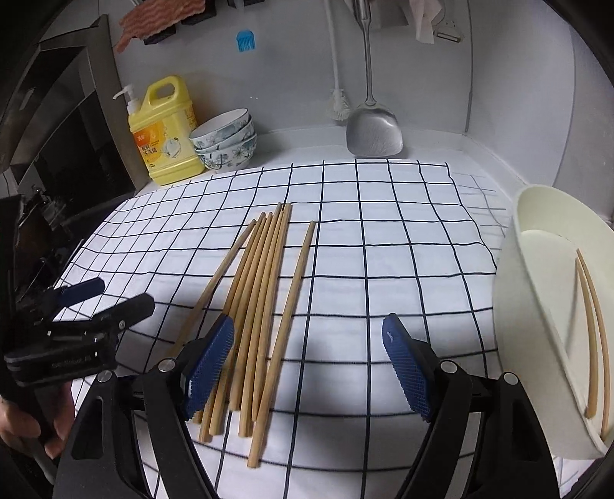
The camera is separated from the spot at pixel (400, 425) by 12 cm.
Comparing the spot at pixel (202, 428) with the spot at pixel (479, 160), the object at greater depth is the spot at pixel (479, 160).
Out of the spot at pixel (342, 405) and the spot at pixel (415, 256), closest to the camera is the spot at pixel (342, 405).
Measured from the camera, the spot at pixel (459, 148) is 38 cm away.
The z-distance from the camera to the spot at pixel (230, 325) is 11 cm.
